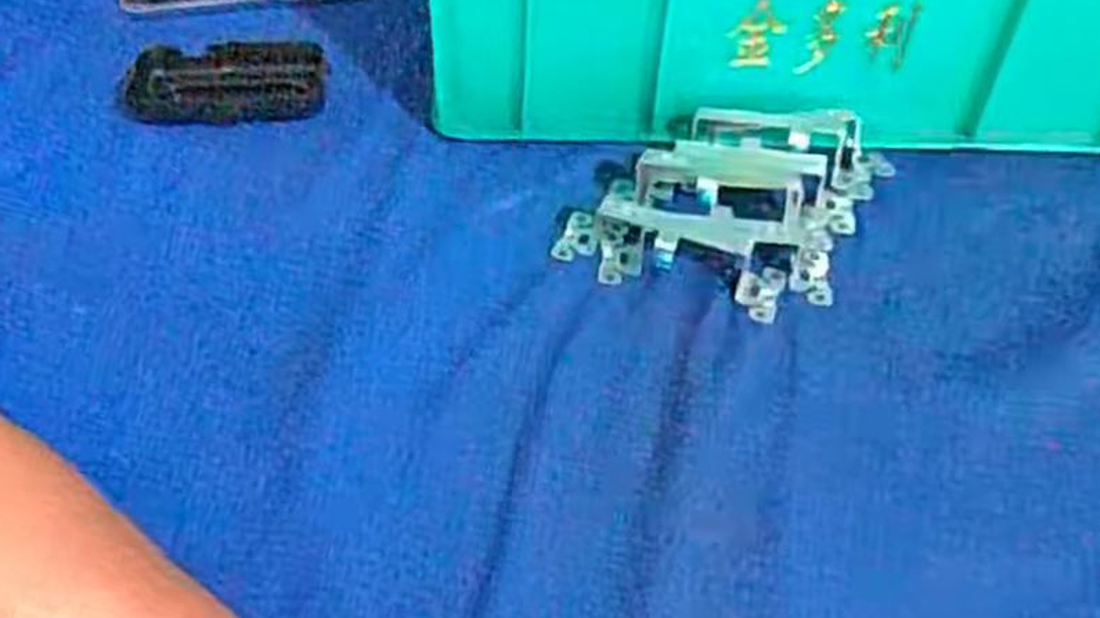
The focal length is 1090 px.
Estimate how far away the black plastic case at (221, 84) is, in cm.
63.0
